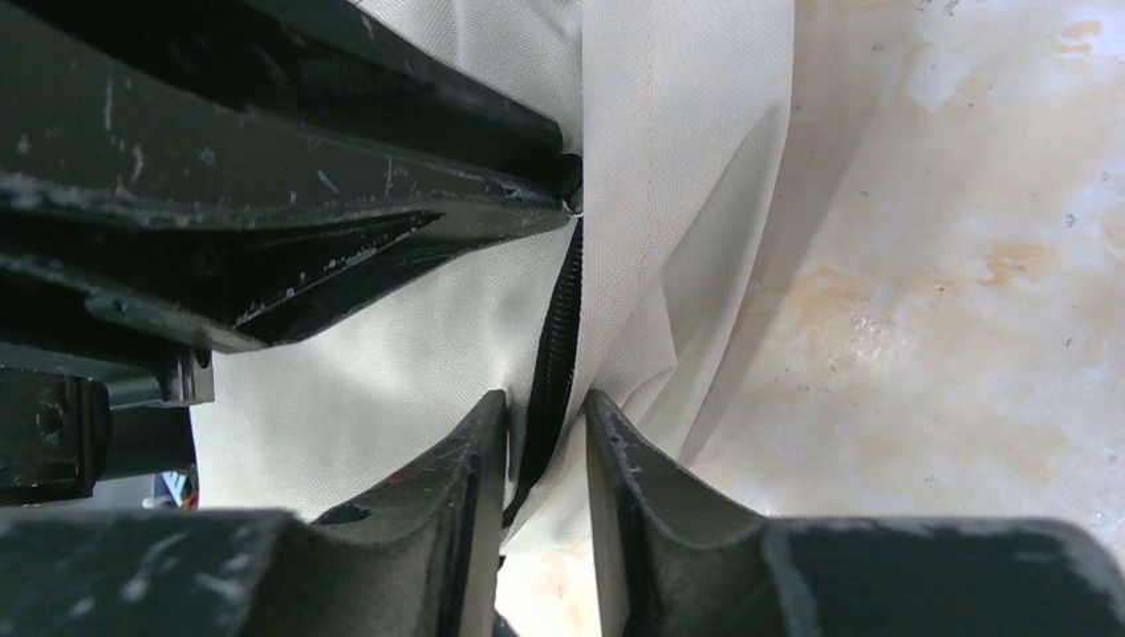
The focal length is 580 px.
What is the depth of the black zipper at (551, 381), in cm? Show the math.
Real size ≈ 6.3 cm
Edges: (528, 494), (583, 230)
Size in the image = √((583 - 528)² + (494 - 230)²) = 270 px
Depth = focal length × real size / size in the image = 580 × 6.3 / 270 = 13.5 cm
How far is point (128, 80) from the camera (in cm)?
6.8
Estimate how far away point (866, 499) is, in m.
0.166
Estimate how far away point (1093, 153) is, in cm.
14.0
